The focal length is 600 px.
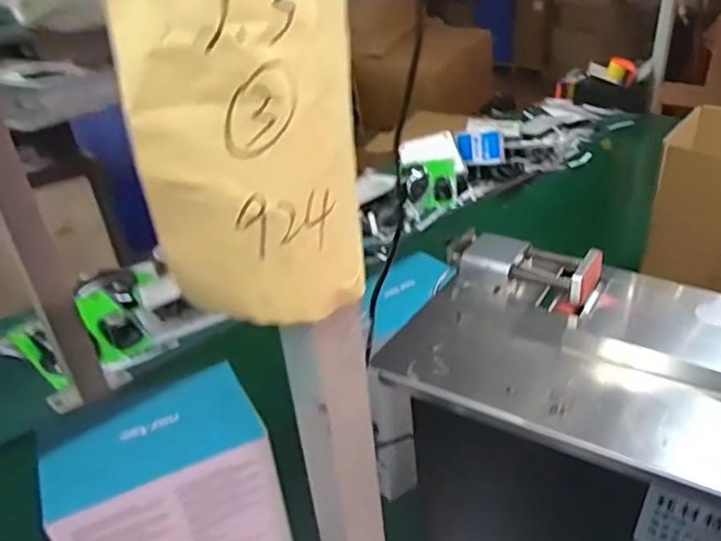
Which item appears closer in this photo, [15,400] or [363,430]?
[363,430]

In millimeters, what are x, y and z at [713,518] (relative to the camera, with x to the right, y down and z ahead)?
(219, 155, 332)

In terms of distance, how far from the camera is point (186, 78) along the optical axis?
287 mm

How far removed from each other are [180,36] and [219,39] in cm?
1.6

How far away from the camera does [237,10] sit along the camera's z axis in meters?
0.280

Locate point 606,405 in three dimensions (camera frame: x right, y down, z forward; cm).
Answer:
(16.6, 9.1, 37.5)

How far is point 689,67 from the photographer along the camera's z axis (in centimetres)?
227.0

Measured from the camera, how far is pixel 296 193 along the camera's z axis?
1.065 feet

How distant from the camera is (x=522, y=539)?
0.568 m

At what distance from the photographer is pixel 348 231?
1.174 feet

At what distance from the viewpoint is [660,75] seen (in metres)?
2.049

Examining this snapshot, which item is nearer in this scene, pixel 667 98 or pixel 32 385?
pixel 32 385

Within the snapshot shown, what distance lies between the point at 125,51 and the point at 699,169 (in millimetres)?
792

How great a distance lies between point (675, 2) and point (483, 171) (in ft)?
3.586

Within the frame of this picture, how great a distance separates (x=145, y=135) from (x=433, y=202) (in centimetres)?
116.9

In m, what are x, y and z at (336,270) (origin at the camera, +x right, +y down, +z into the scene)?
(-0.011, 0.001, 0.356)

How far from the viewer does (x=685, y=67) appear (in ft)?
7.407

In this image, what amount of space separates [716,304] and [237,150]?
38.2 cm

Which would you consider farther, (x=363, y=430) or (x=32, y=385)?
(x=32, y=385)

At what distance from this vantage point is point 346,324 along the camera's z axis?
1.256ft

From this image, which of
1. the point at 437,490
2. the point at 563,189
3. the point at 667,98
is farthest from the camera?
the point at 667,98

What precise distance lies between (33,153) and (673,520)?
2.068m

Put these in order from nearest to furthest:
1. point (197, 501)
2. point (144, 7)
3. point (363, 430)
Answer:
point (144, 7), point (363, 430), point (197, 501)
